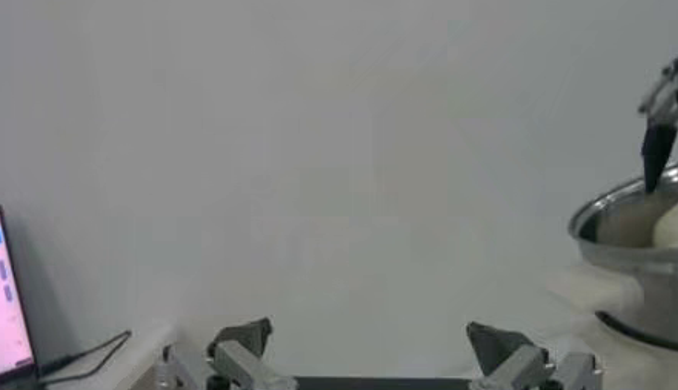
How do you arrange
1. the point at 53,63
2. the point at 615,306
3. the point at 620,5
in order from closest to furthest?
the point at 615,306
the point at 620,5
the point at 53,63

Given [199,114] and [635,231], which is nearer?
[635,231]

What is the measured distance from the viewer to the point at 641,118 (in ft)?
2.211

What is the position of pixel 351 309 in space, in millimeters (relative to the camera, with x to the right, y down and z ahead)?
(18, 163, 718)

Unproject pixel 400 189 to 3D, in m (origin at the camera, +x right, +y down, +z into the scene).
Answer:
(0.085, -0.007, 0.699)

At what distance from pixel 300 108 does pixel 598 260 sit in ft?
1.441

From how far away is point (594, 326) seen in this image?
421mm

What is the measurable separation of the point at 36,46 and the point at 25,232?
0.265 metres

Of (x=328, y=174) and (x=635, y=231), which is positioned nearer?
(x=635, y=231)

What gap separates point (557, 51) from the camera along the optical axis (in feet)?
2.203

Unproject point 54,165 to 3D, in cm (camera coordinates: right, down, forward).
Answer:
(-40.6, -4.3, 72.9)

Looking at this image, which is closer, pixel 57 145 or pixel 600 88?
pixel 600 88

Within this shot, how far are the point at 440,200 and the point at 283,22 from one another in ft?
1.057

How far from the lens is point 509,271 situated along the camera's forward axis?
2.296 ft

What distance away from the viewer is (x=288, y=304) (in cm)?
72.4

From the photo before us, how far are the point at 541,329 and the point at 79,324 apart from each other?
26.56 inches

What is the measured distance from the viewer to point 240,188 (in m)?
0.713

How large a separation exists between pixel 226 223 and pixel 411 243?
0.857ft

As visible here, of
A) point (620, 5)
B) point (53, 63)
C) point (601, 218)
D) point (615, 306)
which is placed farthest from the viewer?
point (53, 63)

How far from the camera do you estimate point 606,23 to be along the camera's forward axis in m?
0.666

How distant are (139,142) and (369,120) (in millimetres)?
324

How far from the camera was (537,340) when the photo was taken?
27.72 inches

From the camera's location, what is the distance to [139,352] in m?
0.644
